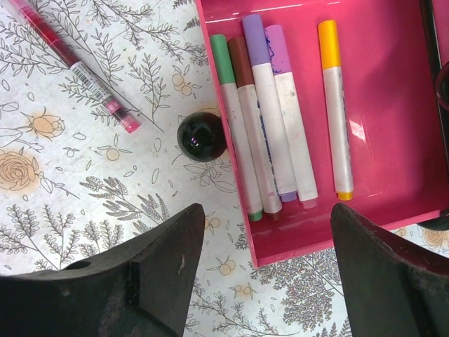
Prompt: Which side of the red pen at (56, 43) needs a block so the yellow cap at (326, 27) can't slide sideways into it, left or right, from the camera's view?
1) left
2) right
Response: 2)

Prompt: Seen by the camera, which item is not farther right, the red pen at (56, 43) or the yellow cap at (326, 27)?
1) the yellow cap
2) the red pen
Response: 2)

